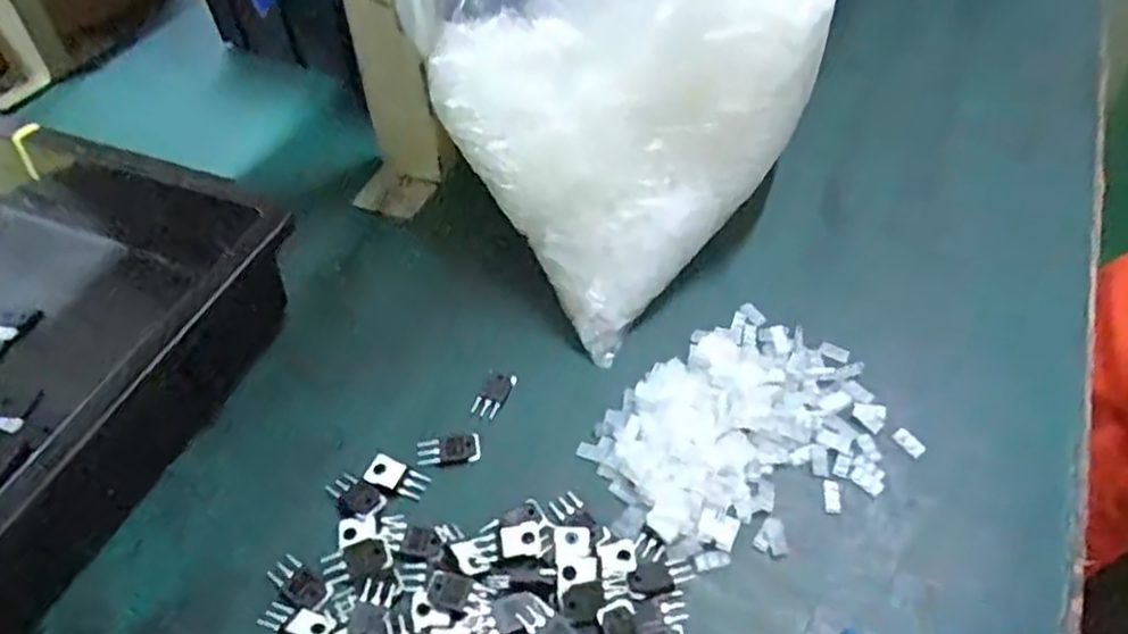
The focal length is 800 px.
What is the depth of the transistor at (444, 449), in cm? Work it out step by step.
Opposite edges: (416, 456), (481, 446)
True size ≈ 3.3 cm
Size in pixels = sqrt((481 - 416)^2 + (456 - 446)^2) = 66 px
Depth = focal length * true size / size in pixels = 800 * 3.3 / 66 = 40.0 cm
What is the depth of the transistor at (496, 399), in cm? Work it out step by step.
Opposite edges: (506, 373), (479, 418)
True size ≈ 2.8 cm
Size in pixels = sqrt((506 - 479)^2 + (418 - 373)^2) = 52 px
Depth = focal length * true size / size in pixels = 800 * 2.8 / 52 = 43.1 cm
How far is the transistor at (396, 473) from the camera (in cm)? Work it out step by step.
Opposite edges: (369, 465), (424, 491)
True size ≈ 3.0 cm
Size in pixels = sqrt((424 - 369)^2 + (491 - 465)^2) = 61 px
Depth = focal length * true size / size in pixels = 800 * 3.0 / 61 = 39.3 cm
